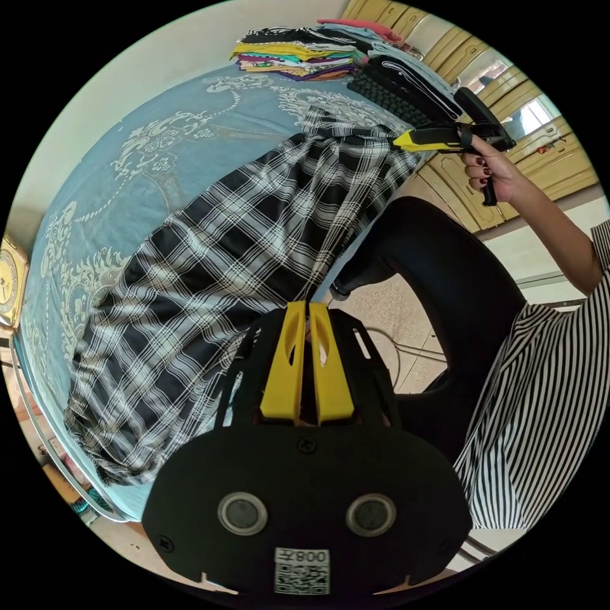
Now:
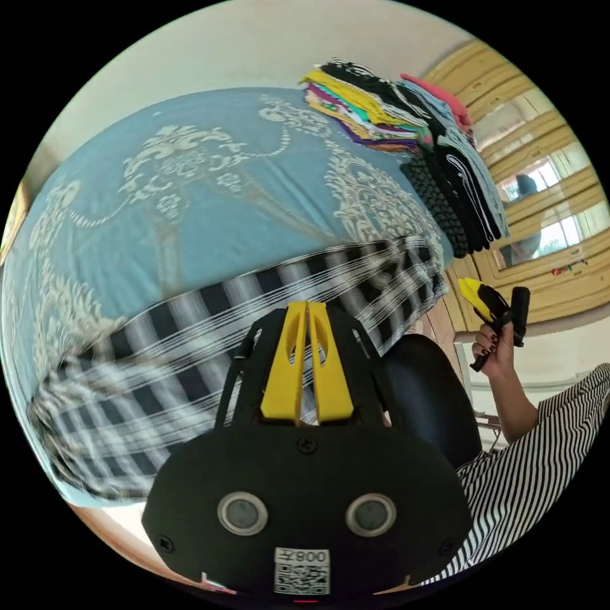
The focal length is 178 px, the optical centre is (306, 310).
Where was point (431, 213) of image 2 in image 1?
[390, 111]
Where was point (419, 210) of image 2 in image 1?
[376, 111]
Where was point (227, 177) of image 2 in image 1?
[200, 132]
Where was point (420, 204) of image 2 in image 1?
[376, 107]
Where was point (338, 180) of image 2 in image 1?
[291, 105]
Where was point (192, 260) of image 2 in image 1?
[190, 183]
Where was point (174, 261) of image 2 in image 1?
[176, 189]
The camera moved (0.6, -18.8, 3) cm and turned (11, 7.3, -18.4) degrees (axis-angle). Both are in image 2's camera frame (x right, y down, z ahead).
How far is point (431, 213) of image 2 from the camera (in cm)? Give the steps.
Same point in image 1: (390, 111)
Lens distortion: too large to triangulate
Depth by eye ≈ 54.8 cm
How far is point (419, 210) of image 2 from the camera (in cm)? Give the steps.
Same point in image 1: (376, 111)
Lens distortion: too large to triangulate
Depth by eye ≈ 52.1 cm
